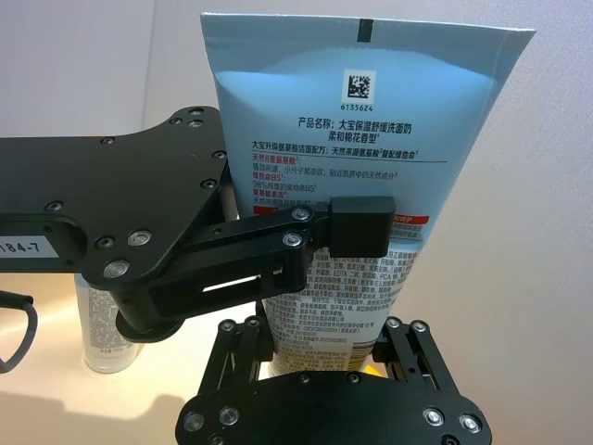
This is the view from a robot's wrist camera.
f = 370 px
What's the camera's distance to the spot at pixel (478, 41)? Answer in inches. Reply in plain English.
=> The range from the camera to the spot at pixel (478, 41) is 3.3 in.
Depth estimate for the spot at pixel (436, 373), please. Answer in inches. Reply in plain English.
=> The z-distance from the camera to the spot at pixel (436, 373) is 5.2 in.
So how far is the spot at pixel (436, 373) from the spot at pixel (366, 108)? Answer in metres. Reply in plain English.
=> The distance of the spot at pixel (436, 373) from the spot at pixel (366, 108) is about 0.097 m.
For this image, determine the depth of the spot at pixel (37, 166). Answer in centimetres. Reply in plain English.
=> The z-distance from the camera to the spot at pixel (37, 166) is 11.0 cm.
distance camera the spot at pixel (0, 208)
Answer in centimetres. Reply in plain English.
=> From the viewpoint of this photo, the spot at pixel (0, 208) is 9.7 cm away.
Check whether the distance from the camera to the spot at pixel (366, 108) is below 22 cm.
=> yes
